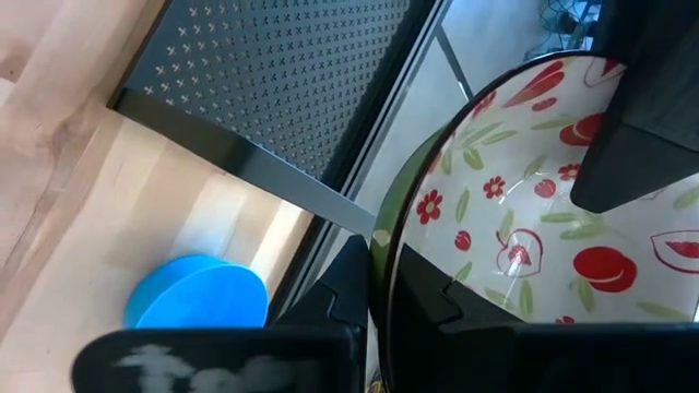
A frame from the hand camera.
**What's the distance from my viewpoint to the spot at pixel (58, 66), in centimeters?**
The spot at pixel (58, 66) sits about 20.5 cm away.

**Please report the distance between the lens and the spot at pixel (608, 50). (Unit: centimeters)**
It's about 10.5 cm away.

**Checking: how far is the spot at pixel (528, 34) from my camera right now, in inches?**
It's 116.4 in away.

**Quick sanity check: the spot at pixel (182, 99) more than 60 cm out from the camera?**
No.

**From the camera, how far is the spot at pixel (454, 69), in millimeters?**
I'd say 2239 mm.

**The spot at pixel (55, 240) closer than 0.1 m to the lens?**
No.

